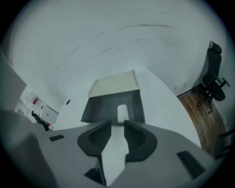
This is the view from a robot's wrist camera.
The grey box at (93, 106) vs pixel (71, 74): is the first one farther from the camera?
No.
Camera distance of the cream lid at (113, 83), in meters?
Around 0.231m.
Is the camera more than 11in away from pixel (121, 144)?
No.
